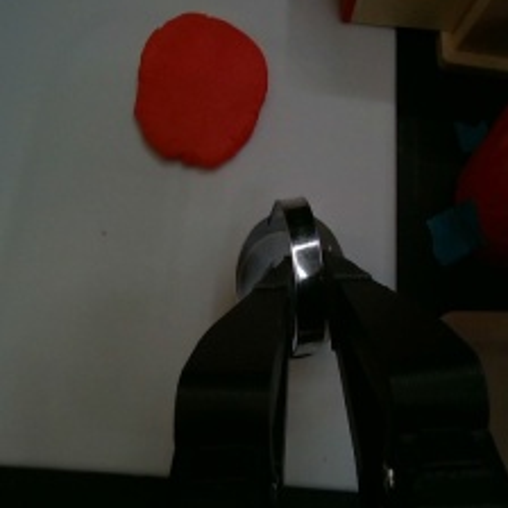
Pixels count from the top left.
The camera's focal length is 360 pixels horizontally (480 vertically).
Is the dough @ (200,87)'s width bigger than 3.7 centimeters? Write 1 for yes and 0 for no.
1
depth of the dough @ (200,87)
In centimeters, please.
around 22.3 centimeters
